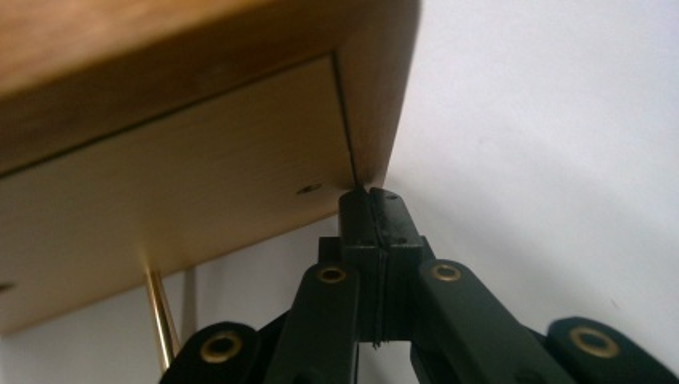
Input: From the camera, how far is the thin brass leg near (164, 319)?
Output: around 13.2 cm
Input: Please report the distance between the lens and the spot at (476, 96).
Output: around 16.0 cm
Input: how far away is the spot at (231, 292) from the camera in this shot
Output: around 13.4 cm
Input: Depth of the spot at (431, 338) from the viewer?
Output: around 6.6 cm
